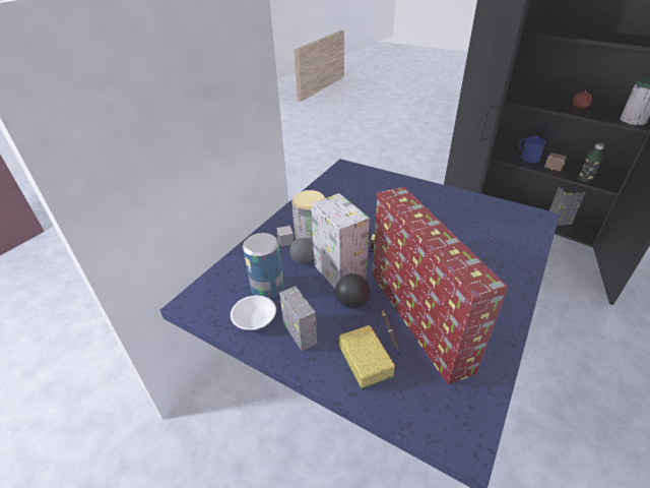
Where along the depth axis is the ball at (302, 250), counting from the camera? A rough figure will do.
Answer: Roughly 85cm.
Where along the depth axis is the bowl at (253, 312), counting from the camera? A rough figure will do.
Answer: Roughly 77cm.
Where along the depth axis is the sponge at (366, 357), counting from the camera? A rough figure will do.
Answer: Roughly 65cm.
Where along the depth axis is the box at (435, 284), counting from the camera? A rough figure will do.
Answer: Roughly 61cm.
Where along the depth axis is pixel (261, 20), counting from the camera? A rough figure will do.
Answer: Roughly 110cm.
Where along the depth axis is pixel (194, 407), counting from the camera? A rough figure will do.
Answer: Roughly 130cm.
Distance from camera to pixel (374, 320) minus distance to pixel (356, 361): what is it? A rough figure will do.
Answer: Roughly 11cm.
Looking at this photo, what's the depth of pixel (291, 306)? A rough figure will do.
Answer: Roughly 68cm.
